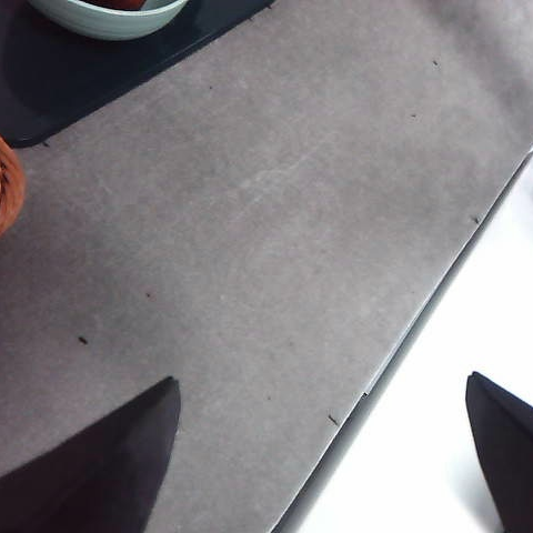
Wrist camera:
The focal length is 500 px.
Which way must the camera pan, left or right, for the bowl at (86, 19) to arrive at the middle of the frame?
left
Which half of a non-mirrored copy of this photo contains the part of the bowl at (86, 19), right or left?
left
